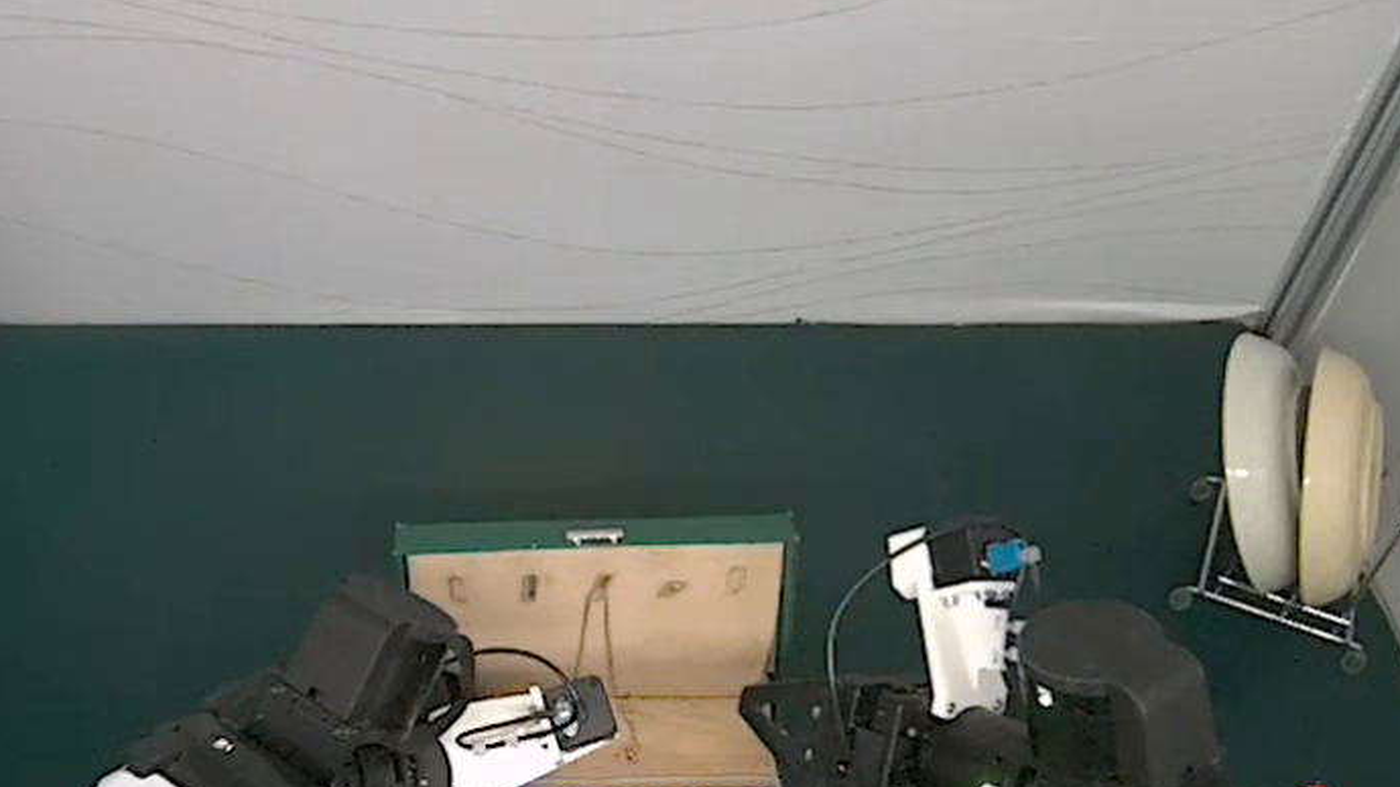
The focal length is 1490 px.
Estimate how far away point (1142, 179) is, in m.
1.173
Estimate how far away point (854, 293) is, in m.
1.232
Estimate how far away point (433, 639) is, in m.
0.669
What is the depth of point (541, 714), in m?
0.728
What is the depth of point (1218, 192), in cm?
117.5
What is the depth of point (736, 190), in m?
1.183
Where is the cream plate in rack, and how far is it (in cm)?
(1342, 452), 94.2 cm
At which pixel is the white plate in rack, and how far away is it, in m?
(1262, 375), 0.980 m
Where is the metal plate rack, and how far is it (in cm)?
(1335, 625), 101.6 cm
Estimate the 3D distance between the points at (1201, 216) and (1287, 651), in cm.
36.8
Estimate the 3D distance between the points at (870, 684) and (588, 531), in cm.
20.7
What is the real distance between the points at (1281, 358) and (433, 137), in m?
0.618
